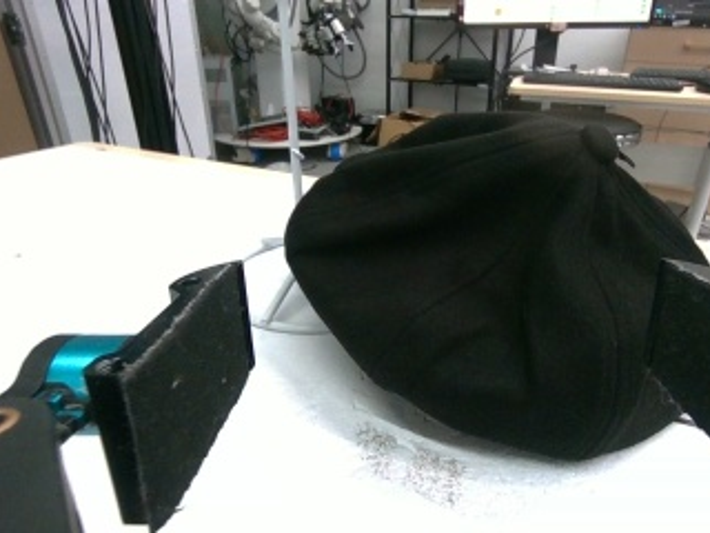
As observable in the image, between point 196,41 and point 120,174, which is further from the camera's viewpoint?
point 196,41

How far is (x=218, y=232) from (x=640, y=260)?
324mm

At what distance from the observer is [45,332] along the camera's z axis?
0.293 meters

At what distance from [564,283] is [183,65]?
2.390 metres

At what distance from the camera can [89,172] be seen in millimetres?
587

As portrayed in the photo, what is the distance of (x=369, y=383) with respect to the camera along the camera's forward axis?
0.244 metres

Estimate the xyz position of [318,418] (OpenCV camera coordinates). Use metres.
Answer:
(-0.016, 0.070, 0.224)

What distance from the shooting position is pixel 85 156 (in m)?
0.659

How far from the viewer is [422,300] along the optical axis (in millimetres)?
208

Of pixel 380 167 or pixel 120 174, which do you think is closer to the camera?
pixel 380 167

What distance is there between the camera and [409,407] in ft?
0.748

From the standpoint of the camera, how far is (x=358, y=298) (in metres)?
0.220

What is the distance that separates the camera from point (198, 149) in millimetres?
2462

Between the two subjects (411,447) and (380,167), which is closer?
(411,447)

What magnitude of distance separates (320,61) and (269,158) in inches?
36.77

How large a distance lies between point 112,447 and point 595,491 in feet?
0.607

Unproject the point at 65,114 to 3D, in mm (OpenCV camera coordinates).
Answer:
(-1058, -560, 1861)

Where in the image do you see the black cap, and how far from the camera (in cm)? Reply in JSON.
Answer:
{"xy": [493, 276], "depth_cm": 20.7}
